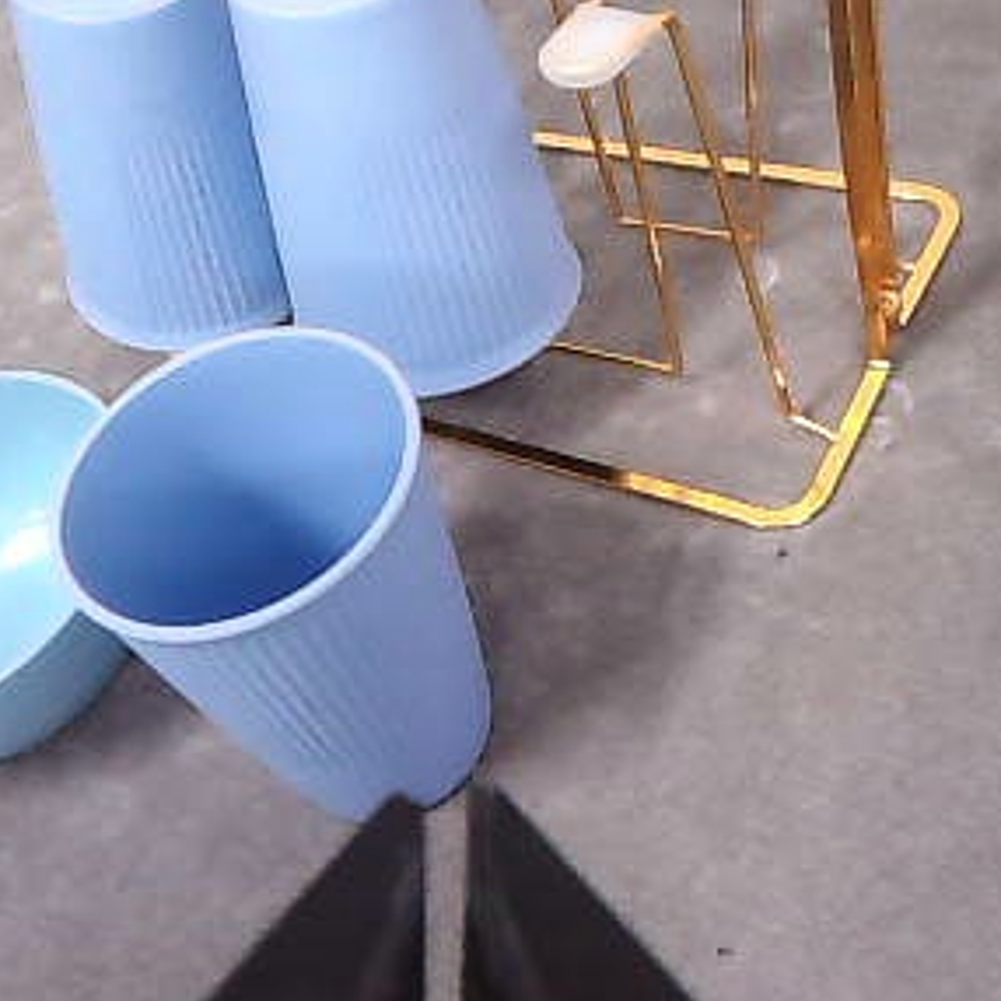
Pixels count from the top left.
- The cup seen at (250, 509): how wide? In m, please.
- About 0.074 m.
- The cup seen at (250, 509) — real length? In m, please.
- About 0.115 m.
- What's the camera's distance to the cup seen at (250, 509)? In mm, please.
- About 370 mm.
